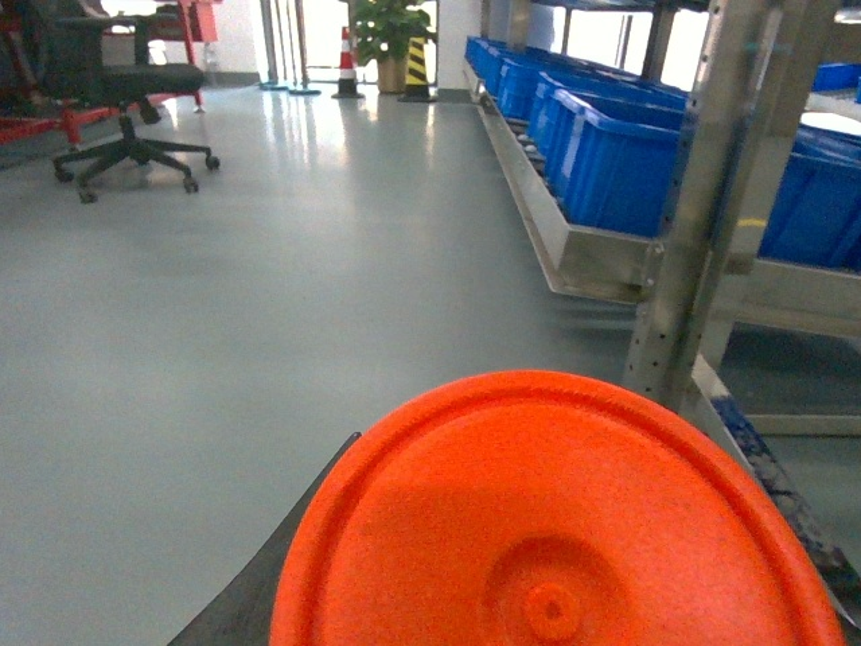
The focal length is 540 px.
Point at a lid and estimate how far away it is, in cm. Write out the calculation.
Location: (518, 508)
Edge pixels: (310, 508), (774, 508)
Span in the image = 774 - 310 = 464 px
Physical span: about 6.4 cm
Depth = focal length * physical span / span in the image = 540 * 6.4 / 464 = 7.4 cm
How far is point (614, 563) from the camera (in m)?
0.074
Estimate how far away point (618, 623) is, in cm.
7.1
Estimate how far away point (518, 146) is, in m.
1.275
